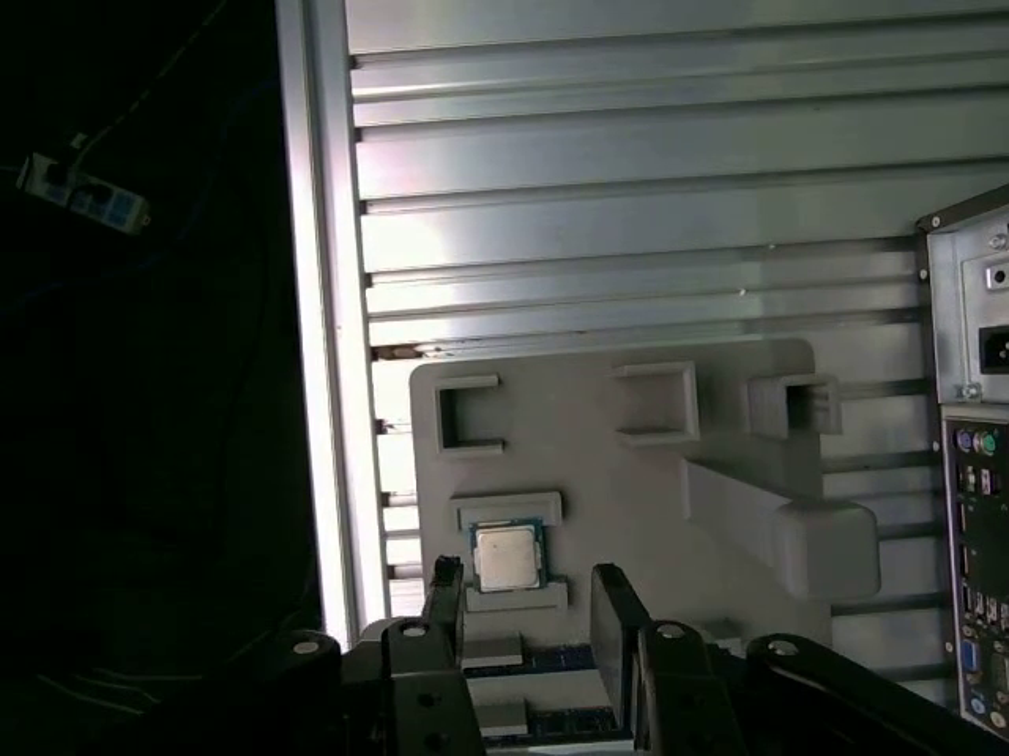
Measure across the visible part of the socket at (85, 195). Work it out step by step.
Actual size: about 7.3 cm
Opposite edges: (78, 213), (93, 176)
Apparent size = sqrt((93 - 78)^2 + (213 - 176)^2) = 40 px
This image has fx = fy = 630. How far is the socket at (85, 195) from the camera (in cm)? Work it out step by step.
Distance = focal length * actual size / apparent size = 630 * 7.3 / 40 = 115.0 cm
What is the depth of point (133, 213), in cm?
114.4
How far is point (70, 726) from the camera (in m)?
1.188
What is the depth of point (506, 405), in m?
0.333
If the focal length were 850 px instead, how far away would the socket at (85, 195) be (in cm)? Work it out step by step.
Distance = focal length * actual size / apparent size = 850 * 7.3 / 40 = 155.1 cm
